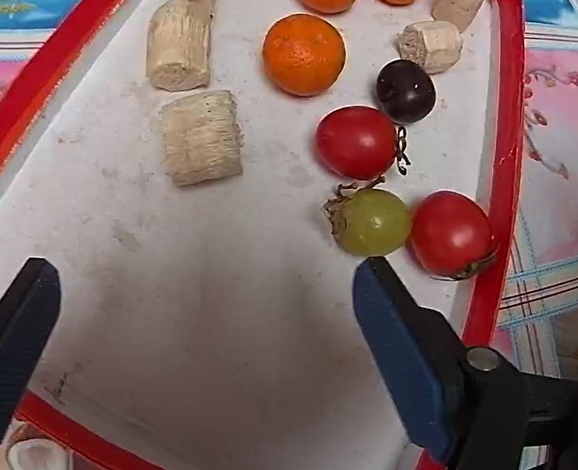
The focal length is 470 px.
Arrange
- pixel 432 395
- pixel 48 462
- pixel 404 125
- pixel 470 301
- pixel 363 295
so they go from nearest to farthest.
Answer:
pixel 432 395 → pixel 363 295 → pixel 48 462 → pixel 470 301 → pixel 404 125

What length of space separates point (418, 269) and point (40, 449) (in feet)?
0.52

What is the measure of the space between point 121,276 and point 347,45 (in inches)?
6.00

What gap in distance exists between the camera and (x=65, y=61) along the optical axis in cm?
18.1

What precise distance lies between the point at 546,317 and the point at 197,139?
16.8cm

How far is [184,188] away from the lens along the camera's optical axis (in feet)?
0.60

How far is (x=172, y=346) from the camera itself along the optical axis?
6.44 inches

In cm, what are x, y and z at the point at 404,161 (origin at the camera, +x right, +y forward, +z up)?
(5.1, 20.0, 3.0)

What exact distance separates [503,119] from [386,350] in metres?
0.15

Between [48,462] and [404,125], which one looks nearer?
[48,462]

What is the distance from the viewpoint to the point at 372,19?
0.746 feet

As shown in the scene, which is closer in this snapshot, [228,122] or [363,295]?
[363,295]

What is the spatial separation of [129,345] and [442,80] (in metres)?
0.19

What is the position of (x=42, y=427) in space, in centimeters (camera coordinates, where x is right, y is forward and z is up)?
(-7.0, 12.0, -6.2)

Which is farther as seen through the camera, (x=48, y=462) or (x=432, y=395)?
(x=48, y=462)

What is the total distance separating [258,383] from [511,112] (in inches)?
6.15

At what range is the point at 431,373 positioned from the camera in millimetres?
81

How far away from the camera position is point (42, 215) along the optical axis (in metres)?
0.17

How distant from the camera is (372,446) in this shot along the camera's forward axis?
0.529ft

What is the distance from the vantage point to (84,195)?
17.7 cm

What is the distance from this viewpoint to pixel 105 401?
0.502 ft

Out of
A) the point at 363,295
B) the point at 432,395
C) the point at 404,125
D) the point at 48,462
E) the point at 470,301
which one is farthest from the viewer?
the point at 404,125

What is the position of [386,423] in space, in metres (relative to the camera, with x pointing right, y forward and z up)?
(0.038, 0.165, -0.071)
